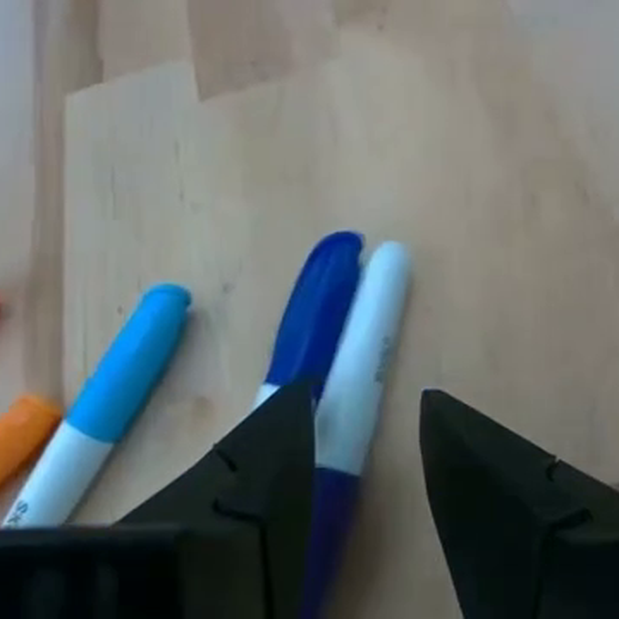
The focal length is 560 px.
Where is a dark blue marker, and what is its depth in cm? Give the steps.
Location: (315, 301)
Edge pixels: (284, 313), (341, 332)
Apparent size = sqrt((341 - 284)**2 + (332 - 313)**2) = 60 px
True size ~ 1.4 cm
Distance = focal length * true size / apparent size = 560 * 1.4 / 60 = 13.1 cm
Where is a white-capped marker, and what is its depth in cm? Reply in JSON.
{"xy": [367, 336], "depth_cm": 11.9}
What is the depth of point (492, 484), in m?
0.073
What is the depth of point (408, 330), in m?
0.124
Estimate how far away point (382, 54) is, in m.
0.153
